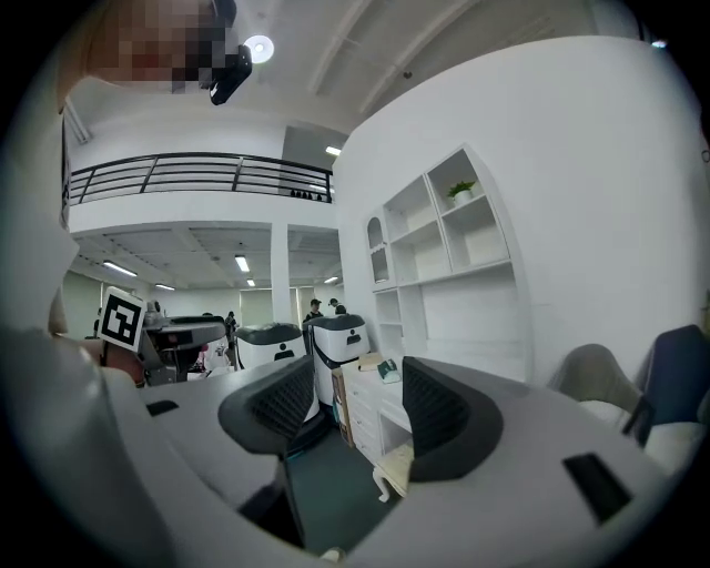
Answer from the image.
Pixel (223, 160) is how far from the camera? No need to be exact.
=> roughly 203 cm
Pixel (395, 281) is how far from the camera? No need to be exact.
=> roughly 114 cm
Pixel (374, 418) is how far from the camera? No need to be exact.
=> roughly 77 cm
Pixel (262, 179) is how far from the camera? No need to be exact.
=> roughly 234 cm
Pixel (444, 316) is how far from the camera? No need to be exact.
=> roughly 109 cm
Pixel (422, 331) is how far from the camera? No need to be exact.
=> roughly 118 cm
